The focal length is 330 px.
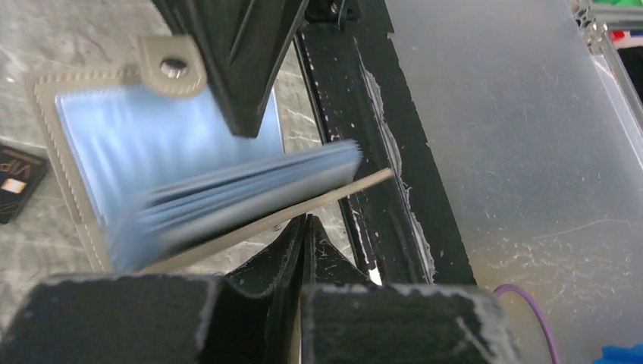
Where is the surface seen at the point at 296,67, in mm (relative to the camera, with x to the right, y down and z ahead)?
(-26, -125, 351)

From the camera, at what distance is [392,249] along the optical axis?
0.332 meters

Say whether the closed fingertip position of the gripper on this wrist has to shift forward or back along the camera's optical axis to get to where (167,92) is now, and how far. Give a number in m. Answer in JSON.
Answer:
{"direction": "back", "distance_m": 0.034}

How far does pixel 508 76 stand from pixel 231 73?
0.441 metres

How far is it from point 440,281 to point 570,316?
184 mm

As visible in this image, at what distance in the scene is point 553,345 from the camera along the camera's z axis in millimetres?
358

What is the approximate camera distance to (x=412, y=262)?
1.099 feet

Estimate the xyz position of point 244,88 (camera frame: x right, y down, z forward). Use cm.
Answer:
(-3.6, -4.6, 15.6)

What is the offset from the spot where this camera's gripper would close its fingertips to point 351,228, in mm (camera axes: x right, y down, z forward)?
(37, 27, 175)

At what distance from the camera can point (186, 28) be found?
0.138m

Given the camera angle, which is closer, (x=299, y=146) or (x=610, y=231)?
(x=299, y=146)

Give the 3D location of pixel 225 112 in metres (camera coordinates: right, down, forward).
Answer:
(-0.045, -0.034, 0.154)

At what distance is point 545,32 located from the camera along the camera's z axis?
51.2 centimetres

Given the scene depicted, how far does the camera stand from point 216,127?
153 millimetres

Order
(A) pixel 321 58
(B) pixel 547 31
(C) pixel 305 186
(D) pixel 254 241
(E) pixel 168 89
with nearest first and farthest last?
(E) pixel 168 89 < (C) pixel 305 186 < (D) pixel 254 241 < (A) pixel 321 58 < (B) pixel 547 31

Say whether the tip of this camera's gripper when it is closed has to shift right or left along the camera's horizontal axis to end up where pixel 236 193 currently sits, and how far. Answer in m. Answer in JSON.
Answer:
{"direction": "left", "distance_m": 0.027}

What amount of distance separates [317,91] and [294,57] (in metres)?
0.046

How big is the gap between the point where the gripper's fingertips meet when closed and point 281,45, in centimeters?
8.6

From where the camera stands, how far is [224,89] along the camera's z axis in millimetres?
150

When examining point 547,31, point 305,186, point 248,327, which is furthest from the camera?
point 547,31

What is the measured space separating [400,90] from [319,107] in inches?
4.15

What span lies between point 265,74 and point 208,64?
0.028 m

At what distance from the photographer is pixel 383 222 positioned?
1.104ft

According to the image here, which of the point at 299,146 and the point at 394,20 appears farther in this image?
the point at 394,20

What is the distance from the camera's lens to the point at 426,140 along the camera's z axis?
37.7 cm

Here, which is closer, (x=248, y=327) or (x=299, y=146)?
(x=248, y=327)

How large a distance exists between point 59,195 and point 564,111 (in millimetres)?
616
